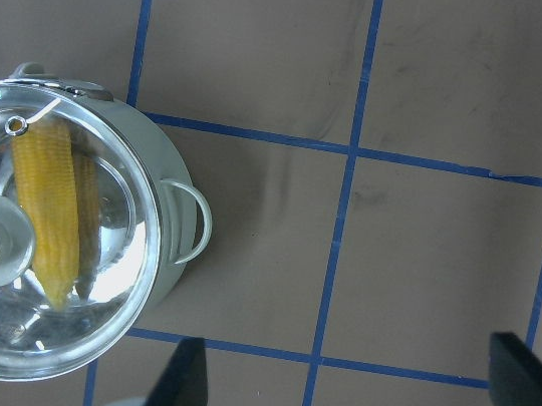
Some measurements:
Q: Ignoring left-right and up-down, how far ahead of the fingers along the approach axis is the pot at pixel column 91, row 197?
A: About 11.2 inches
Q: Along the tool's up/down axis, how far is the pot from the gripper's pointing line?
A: Up 0.3 inches
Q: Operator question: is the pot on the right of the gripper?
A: No
